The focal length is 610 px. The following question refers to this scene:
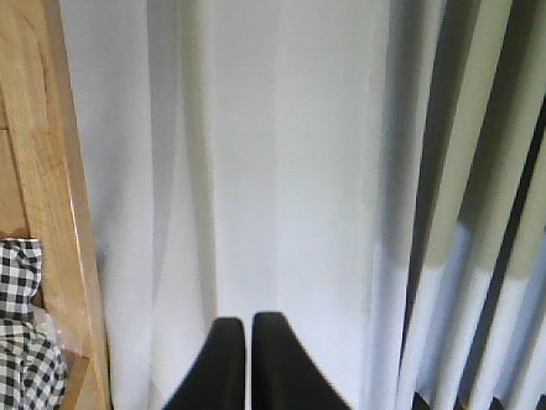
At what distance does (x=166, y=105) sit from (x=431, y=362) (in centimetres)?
72.9

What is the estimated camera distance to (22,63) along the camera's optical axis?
0.656 m

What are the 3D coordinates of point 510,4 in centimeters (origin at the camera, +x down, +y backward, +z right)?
(-26.8, -84.2, 31.7)

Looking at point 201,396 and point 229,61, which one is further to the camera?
point 229,61

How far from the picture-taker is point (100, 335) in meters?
0.877

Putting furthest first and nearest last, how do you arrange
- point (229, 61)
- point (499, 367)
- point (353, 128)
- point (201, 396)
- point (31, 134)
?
point (499, 367), point (353, 128), point (229, 61), point (31, 134), point (201, 396)

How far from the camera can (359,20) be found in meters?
0.760

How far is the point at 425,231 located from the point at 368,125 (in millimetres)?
280

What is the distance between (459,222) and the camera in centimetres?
104.5

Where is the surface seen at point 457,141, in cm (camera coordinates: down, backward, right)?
(-9.3, -92.5, 27.3)

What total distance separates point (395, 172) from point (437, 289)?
0.232m

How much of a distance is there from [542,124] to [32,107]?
71.0 centimetres

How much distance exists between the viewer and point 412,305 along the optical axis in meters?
1.078

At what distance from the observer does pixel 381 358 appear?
1.128m

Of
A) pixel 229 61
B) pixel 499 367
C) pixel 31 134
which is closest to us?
pixel 31 134

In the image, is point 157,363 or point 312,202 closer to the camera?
point 312,202

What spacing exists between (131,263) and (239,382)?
0.819 metres

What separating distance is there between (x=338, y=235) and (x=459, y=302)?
1.162ft

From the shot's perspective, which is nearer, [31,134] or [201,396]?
[201,396]

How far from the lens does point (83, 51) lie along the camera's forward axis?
2.573 ft

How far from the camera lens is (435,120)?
3.078 ft

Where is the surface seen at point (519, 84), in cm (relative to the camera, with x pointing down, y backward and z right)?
(-17.3, -90.5, 35.3)

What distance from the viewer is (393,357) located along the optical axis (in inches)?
44.34
